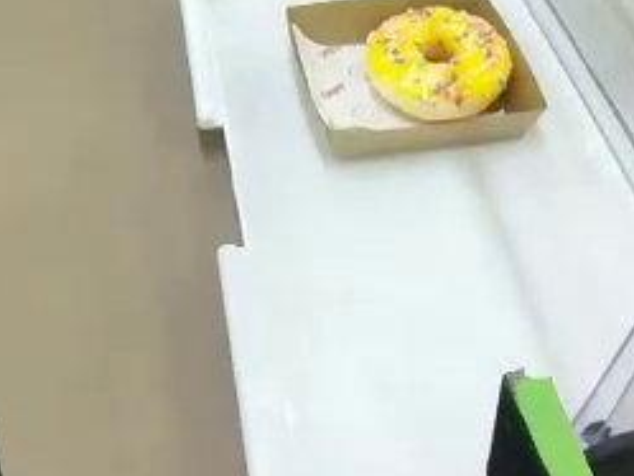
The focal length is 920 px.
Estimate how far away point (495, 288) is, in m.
0.479
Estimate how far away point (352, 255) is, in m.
0.504
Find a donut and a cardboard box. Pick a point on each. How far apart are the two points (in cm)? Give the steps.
Donut: at (436, 62), depth: about 59.9 cm
Cardboard box: at (334, 24), depth: about 63.1 cm
Offset across the image: about 7.0 cm
Depth offset = 63.1 - 59.9 = 3.2 cm
Straight-line distance = sqrt(offset across the image^2 + depth offset^2) = sqrt(7.0^2 + 3.2^2) = 7.7 cm
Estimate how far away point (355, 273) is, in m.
0.494
